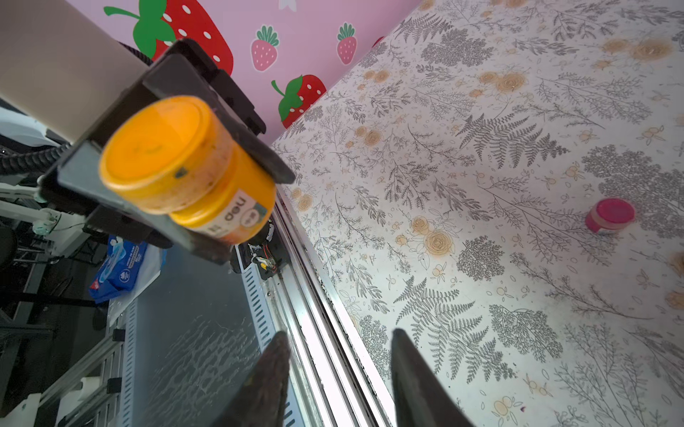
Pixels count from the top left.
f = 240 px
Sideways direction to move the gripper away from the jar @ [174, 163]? Right.
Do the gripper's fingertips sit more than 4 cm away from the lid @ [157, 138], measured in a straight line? Yes.
